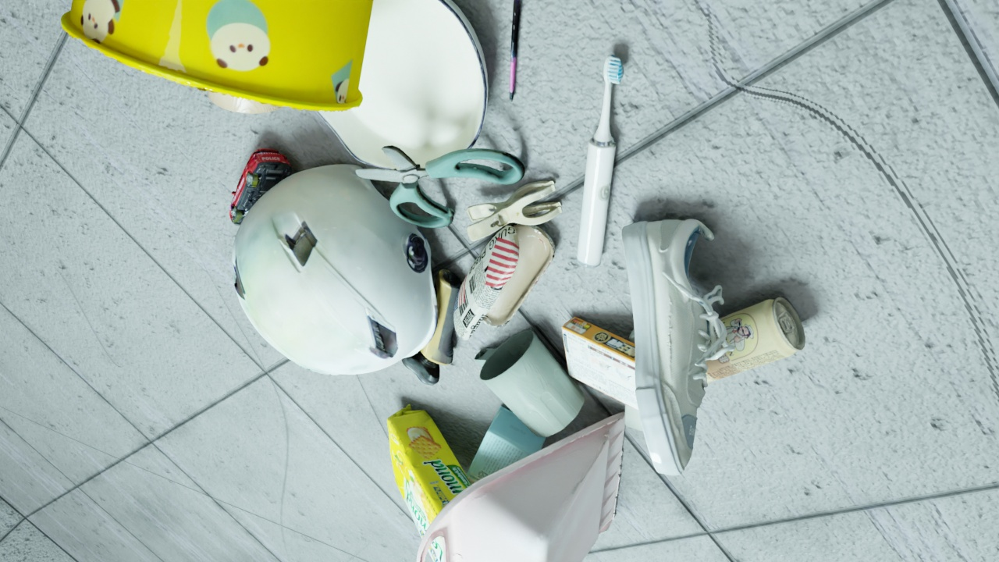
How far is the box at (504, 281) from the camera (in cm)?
79.0
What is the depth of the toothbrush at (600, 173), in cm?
68.8
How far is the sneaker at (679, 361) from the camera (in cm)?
67.1
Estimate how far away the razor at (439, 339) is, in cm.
89.1
